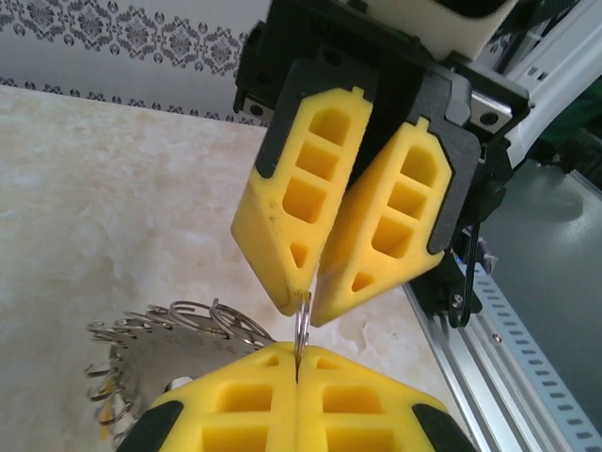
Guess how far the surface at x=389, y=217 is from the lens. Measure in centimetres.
Around 10.4 cm.
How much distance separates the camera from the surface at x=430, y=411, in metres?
Around 0.061 m.
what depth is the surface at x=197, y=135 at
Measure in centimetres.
Around 50.2 cm.
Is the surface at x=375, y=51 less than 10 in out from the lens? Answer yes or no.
Yes.
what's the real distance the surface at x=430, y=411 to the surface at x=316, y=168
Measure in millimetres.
Around 68 mm.
